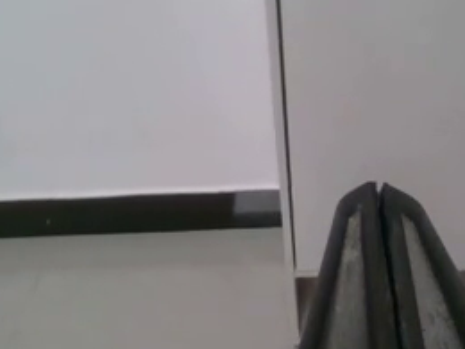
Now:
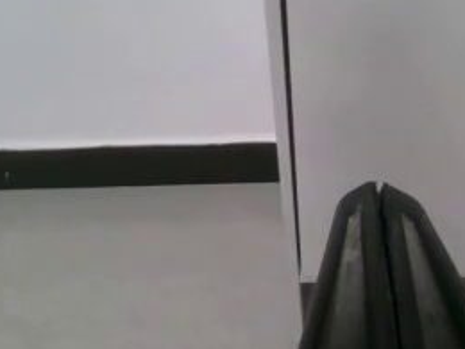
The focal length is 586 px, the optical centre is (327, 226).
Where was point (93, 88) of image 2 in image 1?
[127, 144]
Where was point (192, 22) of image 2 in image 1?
[208, 89]
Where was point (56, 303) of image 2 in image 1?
[88, 321]
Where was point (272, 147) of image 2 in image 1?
[271, 193]
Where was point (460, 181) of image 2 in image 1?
[415, 181]
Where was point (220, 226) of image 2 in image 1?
[228, 259]
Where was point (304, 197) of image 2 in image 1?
[298, 195]
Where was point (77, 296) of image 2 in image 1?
[106, 315]
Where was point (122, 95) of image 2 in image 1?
[150, 150]
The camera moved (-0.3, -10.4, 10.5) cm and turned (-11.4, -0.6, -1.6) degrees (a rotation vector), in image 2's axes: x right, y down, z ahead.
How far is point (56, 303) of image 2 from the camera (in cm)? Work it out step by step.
Same point in image 1: (88, 321)
Lens distortion: small
With the camera's turn undone = (88, 321) rotated by (11.4, 0.6, 1.6) degrees = (97, 197)
Disparity in y = 197 - 303 = -106 px
Pixels from centre = 197 - 226 = -29 px
Depth = (focal length * move down - pixels from centre * move ahead) / disparity = (586 * (-10.4) - (-29) * 10.5) / (-106) = (-6094.4 - (-304.5)) / (-106) = -5789.9 / (-106) = 54.6 cm
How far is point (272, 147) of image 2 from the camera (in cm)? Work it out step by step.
Same point in image 1: (271, 193)
Lens distortion: small
With the camera's turn undone = (271, 193) rotated by (11.4, 0.6, 1.6) degrees = (278, 72)
Disparity in y = 72 - 147 = -75 px
Pixels from centre = 72 - 226 = -154 px
Depth = (focal length * move down - pixels from centre * move ahead) / disparity = (586 * (-10.4) - (-154) * 10.5) / (-75) = (-6094.4 - (-1617)) / (-75) = -4477.4 / (-75) = 59.7 cm
